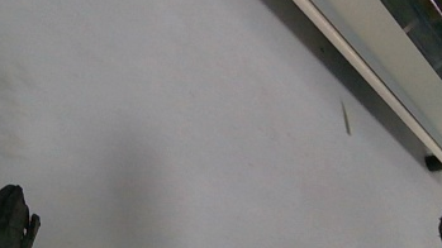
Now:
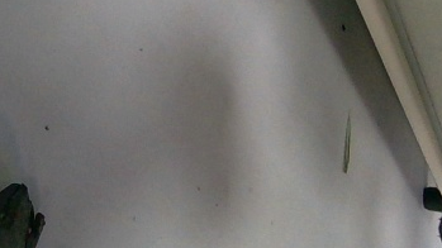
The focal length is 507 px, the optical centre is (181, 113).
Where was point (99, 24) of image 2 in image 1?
[200, 52]
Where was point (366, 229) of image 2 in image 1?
[379, 173]
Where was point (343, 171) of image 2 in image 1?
[348, 134]
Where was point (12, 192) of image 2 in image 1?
on the gripper
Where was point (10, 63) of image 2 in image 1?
[176, 67]
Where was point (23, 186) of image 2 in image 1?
on the gripper
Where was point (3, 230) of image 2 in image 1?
on the gripper
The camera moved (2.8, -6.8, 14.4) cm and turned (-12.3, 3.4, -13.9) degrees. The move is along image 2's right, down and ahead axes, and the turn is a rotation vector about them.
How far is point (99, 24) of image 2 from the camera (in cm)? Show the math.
Match in image 1: (200, 52)
Lens distortion: small
Without the rotation = (200, 52) rotated by (12.3, -3.4, 13.9) degrees = (199, -59)
Disparity in x = 199 - 99 = 100 px
Pixels from centre = 199 - 181 = 18 px
Depth = (focal length × move right - pixels from centre × move ahead) / disparity = (507 × 2.8 - 18 × 14.4) / 100 = (1419.6 - 259.2) / 100 = 1160.4 / 100 = 11.6 cm
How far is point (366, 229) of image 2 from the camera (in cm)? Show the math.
Match in image 1: (379, 173)
Lens distortion: small
Without the rotation = (379, 173) rotated by (12.3, -3.4, 13.9) degrees = (337, 106)
Disparity in y = 106 - 229 = -123 px
Pixels from centre = 106 - 113 = -7 px
Depth = (focal length × move down - pixels from centre × move ahead) / disparity = (507 × (-6.8) - (-7) × 14.4) / (-123) = (-3447.6 - (-100.8)) / (-123) = -3346.8 / (-123) = 27.2 cm
